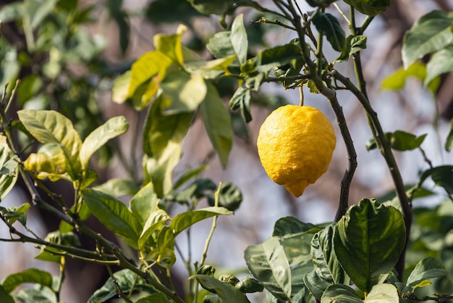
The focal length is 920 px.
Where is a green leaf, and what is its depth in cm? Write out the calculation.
Position in the image: (369, 242)
Endpoints: (359, 288), (379, 205)
Size in the image = √((379 − 359)² + (288 − 205)²) = 85 px
Actual size ≈ 8.0 cm
Distance = focal length × actual size / size in the image = 920 × 8.0 / 85 = 86.6 cm
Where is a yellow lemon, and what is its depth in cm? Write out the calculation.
Position in the image: (296, 146)
Endpoints: (290, 192), (300, 106)
Size in the image = √((300 − 290)² + (192 − 106)²) = 87 px
Actual size ≈ 8.5 cm
Distance = focal length × actual size / size in the image = 920 × 8.5 / 87 = 89.9 cm
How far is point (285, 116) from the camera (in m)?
0.903
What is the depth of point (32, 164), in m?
0.956
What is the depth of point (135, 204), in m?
1.012
